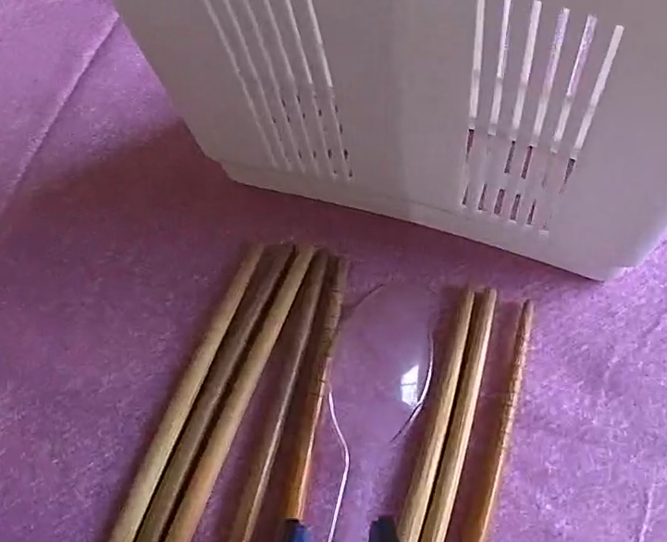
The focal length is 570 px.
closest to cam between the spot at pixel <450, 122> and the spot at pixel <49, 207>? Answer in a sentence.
The spot at pixel <450, 122> sits closer.
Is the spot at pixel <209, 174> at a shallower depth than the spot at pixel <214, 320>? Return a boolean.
false
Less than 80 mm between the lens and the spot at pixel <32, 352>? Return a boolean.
false
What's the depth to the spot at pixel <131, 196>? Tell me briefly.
Roughly 197 mm from the viewpoint.
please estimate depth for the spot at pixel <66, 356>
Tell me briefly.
Around 174 mm.
